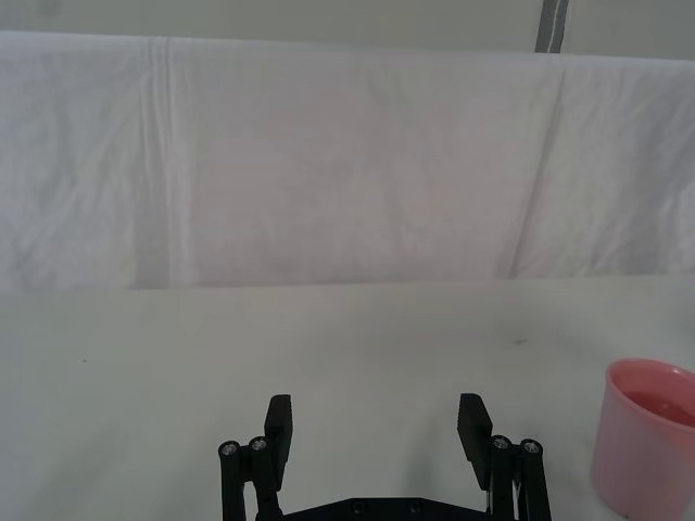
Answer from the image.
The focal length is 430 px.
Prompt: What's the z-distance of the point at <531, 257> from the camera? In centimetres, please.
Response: 66.0

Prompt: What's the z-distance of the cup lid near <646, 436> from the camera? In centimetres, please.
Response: 25.1

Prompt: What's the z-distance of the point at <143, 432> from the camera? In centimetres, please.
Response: 33.7

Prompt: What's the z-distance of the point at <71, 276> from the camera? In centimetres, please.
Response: 58.0

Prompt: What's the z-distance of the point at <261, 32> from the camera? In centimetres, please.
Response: 56.9

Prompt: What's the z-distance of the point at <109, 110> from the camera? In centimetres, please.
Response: 50.1

